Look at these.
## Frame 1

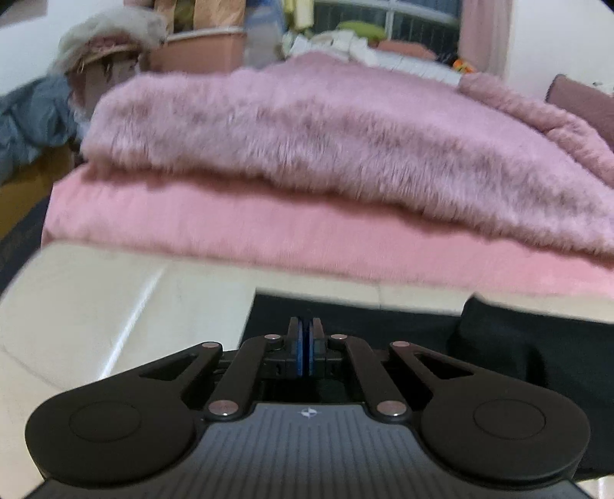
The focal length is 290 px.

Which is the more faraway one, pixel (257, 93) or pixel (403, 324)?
pixel (257, 93)

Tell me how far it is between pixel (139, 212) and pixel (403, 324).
about 11.1 inches

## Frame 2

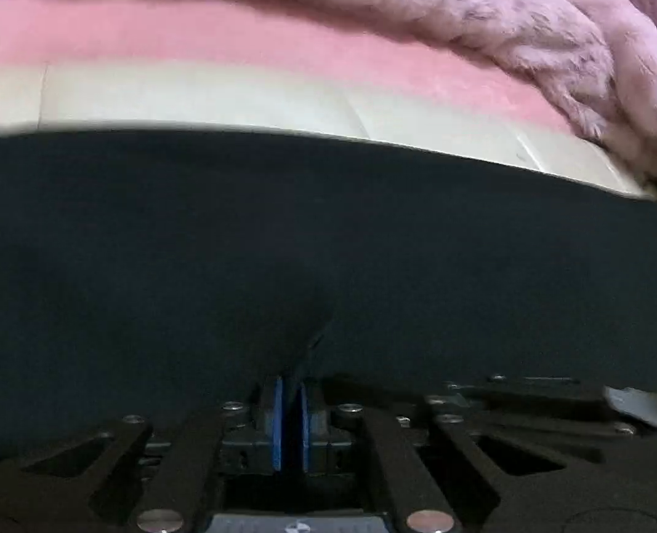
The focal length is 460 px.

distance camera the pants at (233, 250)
about 7.3 inches

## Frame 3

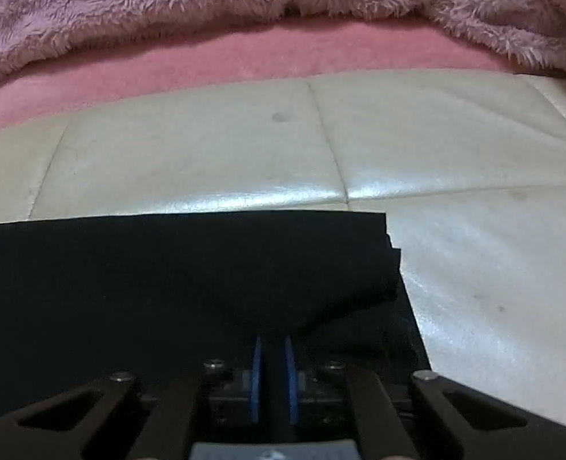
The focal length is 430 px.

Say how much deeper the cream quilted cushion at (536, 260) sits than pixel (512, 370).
about 1.3 inches

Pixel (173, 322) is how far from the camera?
about 5.7 inches

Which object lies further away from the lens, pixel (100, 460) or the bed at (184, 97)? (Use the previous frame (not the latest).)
the bed at (184, 97)

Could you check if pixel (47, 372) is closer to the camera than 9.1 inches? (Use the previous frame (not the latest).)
yes

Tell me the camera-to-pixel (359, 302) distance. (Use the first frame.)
about 9.1 inches

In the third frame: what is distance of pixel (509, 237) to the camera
about 7.9 inches

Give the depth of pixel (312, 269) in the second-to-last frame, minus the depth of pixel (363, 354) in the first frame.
4.3 inches

